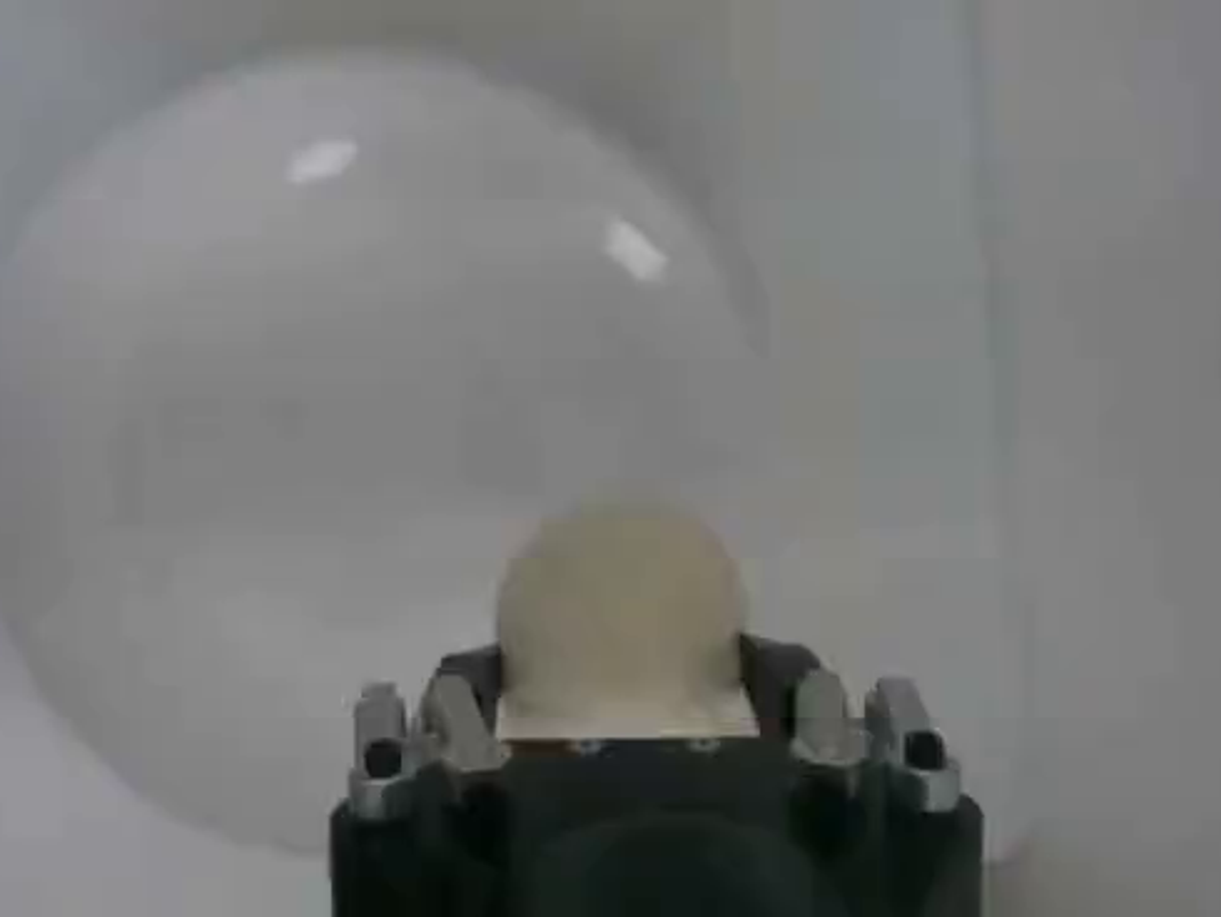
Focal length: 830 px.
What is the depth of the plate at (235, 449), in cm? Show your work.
Actual span ~ 31.0 cm
Opposite edges: (20, 635), (649, 177)
Apparent span = sqrt((649 - 20)**2 + (635 - 177)**2) = 778 px
Depth = focal length * actual span / apparent span = 830 * 31.0 / 778 = 33.1 cm
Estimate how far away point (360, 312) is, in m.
0.332
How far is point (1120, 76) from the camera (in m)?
0.366
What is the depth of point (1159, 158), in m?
0.354
